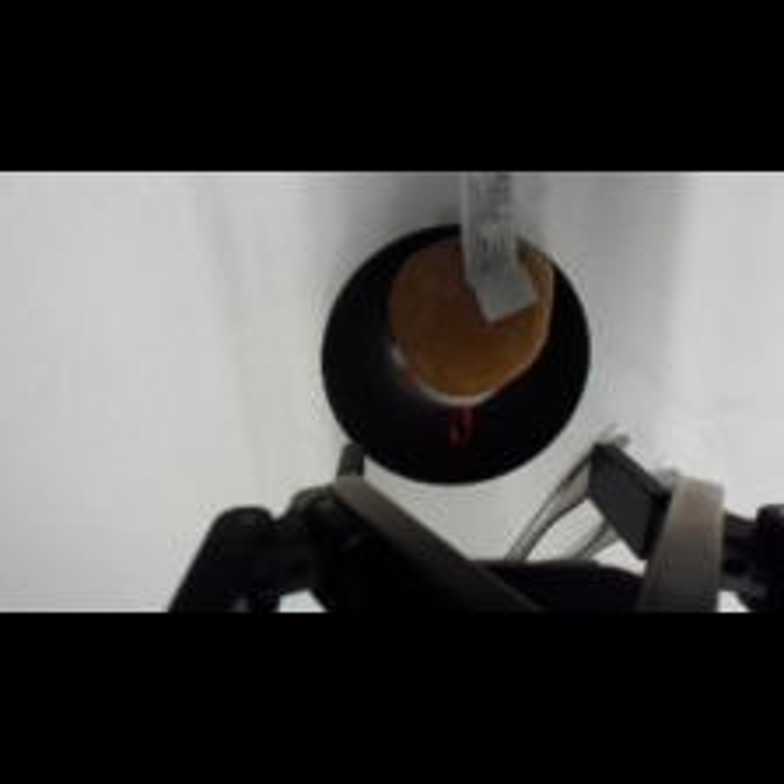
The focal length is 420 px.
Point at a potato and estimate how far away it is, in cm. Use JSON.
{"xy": [460, 323], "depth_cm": 23.5}
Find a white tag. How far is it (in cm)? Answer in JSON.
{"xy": [491, 264], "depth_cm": 21.1}
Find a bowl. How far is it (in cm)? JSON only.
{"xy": [358, 376], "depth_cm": 31.2}
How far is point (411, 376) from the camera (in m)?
0.334
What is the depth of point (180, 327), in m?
0.333
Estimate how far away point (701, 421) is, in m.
0.335
